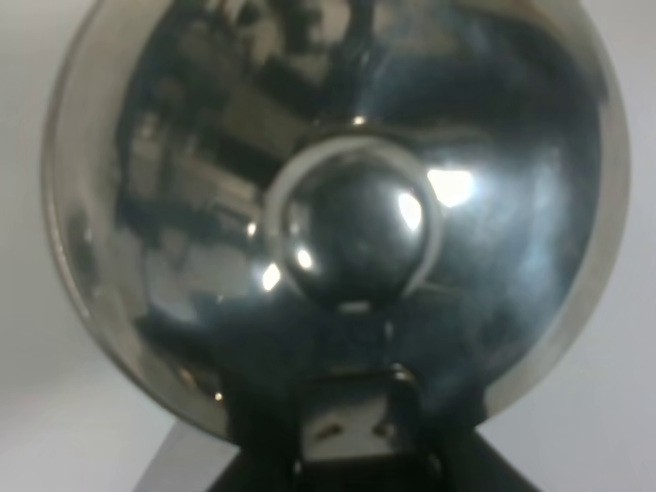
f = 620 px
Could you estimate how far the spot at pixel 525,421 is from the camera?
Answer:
Maybe 10.7 inches.
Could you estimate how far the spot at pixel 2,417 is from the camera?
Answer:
Maybe 10.5 inches.
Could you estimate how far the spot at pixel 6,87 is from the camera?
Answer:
Maybe 7.2 inches.
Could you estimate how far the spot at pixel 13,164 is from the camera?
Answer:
Maybe 7.8 inches.
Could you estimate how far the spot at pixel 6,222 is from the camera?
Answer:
Maybe 8.3 inches.
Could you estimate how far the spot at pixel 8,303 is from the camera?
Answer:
Maybe 9.1 inches.
